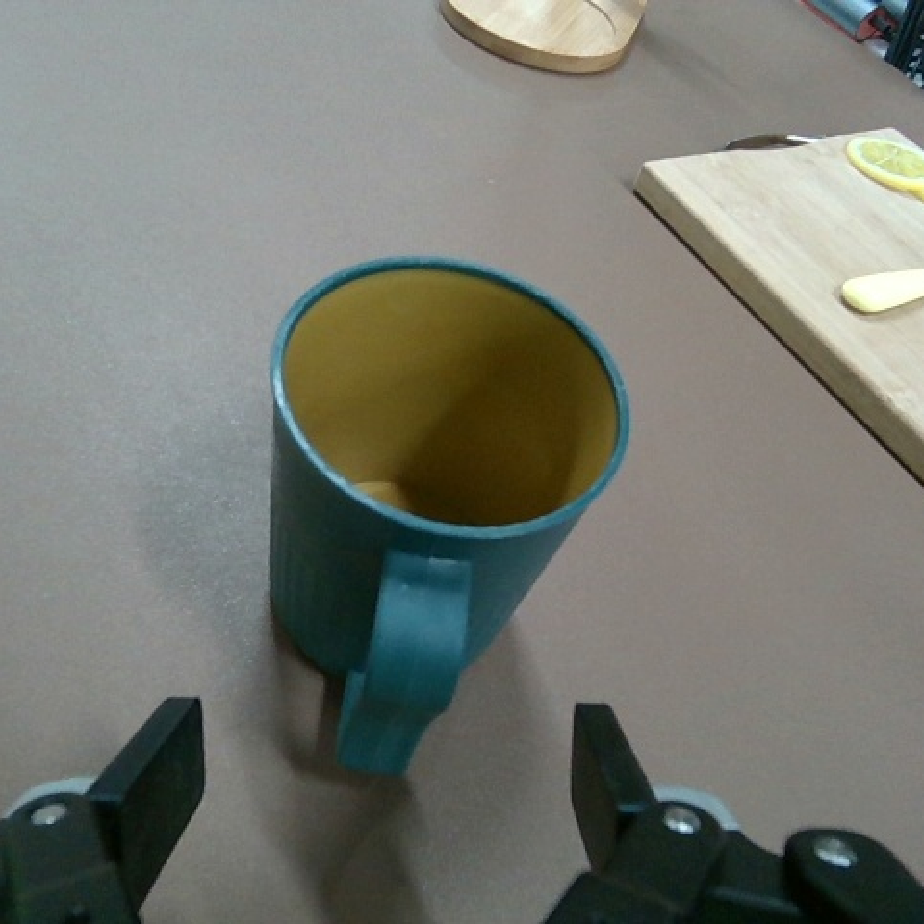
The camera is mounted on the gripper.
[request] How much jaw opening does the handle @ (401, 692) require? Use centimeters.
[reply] 1.8 cm
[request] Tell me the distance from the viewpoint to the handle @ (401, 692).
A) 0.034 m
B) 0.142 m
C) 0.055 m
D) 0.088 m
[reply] B
